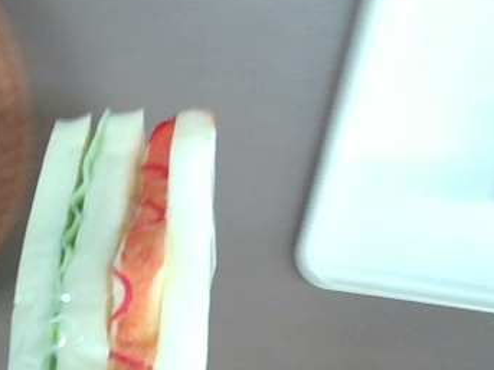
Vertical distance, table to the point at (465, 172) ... 0.0 centimeters
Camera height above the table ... 41.6 centimeters
